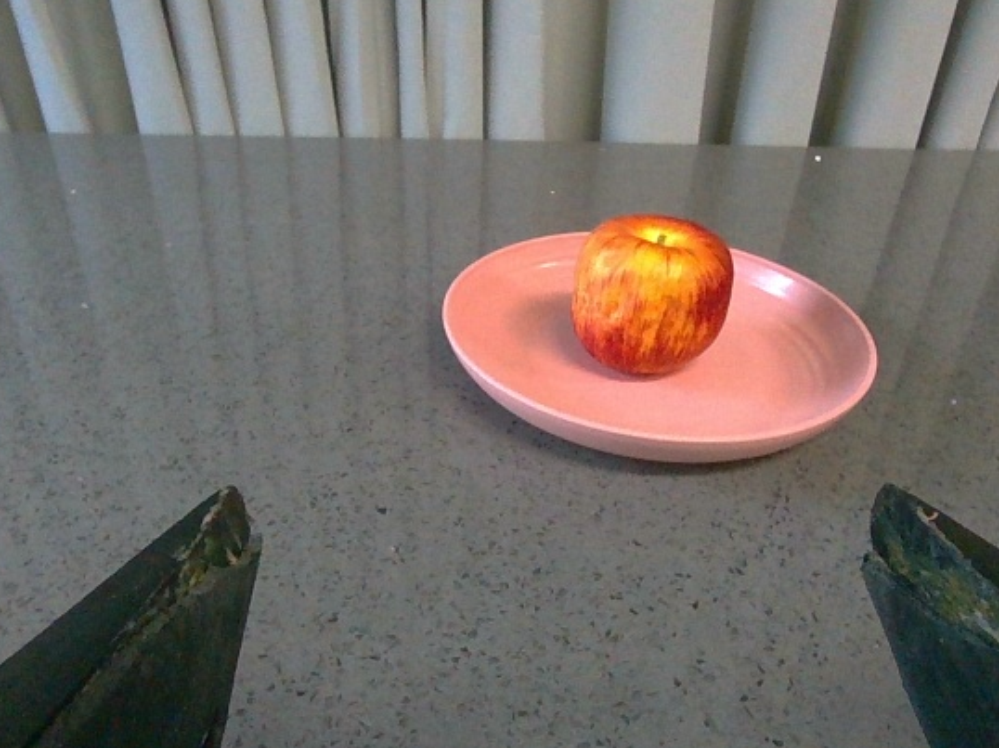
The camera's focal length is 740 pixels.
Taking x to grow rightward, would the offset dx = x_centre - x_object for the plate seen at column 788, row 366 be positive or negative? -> negative
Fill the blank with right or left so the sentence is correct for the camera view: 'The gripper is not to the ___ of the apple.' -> right
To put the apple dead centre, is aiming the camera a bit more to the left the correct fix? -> no
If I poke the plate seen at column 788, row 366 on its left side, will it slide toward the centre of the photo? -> no
